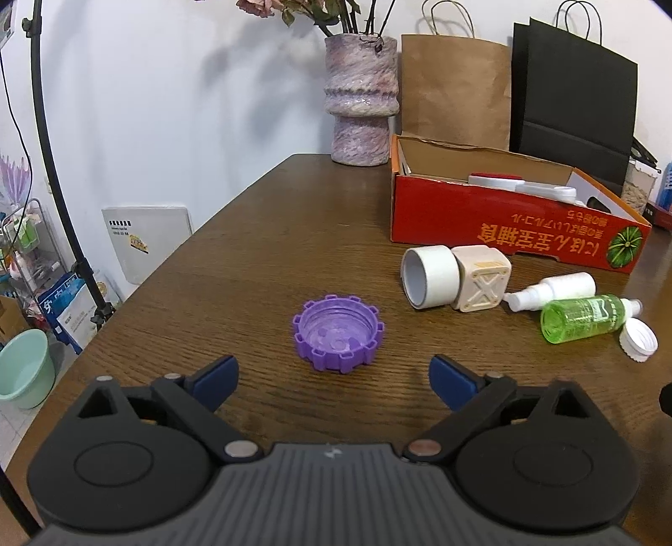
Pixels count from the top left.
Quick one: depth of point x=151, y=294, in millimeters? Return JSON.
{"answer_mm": 249}
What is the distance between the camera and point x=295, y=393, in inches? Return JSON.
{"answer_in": 6.8}
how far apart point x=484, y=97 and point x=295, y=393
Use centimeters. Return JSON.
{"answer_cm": 55.4}
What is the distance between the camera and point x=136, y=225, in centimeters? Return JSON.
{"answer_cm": 87.9}
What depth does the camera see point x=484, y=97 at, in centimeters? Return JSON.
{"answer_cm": 44.1}
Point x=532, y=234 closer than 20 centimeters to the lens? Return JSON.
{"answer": false}
